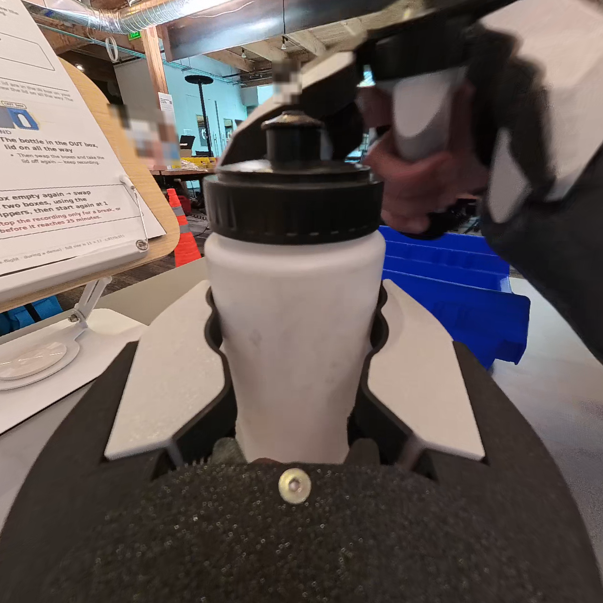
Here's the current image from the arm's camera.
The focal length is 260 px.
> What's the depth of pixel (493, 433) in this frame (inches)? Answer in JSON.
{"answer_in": 2.4}
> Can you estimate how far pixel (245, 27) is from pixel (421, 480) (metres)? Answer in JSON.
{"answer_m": 5.508}
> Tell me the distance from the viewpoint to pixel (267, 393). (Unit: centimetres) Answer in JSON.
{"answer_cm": 10.4}
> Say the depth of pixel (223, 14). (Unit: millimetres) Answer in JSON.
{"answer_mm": 3803}
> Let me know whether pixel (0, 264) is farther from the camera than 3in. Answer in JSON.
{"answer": true}
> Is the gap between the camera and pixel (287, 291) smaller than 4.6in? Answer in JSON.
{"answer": true}
